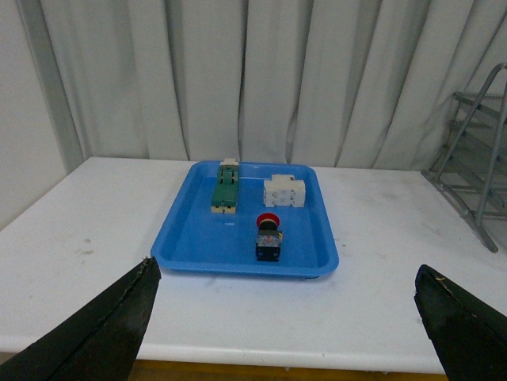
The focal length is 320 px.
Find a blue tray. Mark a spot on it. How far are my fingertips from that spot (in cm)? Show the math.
Where the fingertips would meet: pixel (281, 262), depth ~ 10.2 cm
Blue tray: pixel (186, 239), depth ~ 51.9 cm
Forward = object depth - fingertip depth = 51.9 - 10.2 = 41.7 cm
Right of the fingertips ~ -11.8 cm
Down from the fingertips ~ 5.0 cm
Distance = sqrt(forward**2 + right**2 + down**2) = sqrt(41.7**2 + (-11.8)**2 + 5.0**2) = 43.6 cm
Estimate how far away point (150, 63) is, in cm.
61.6
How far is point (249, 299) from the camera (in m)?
0.419
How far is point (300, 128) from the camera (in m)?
0.693
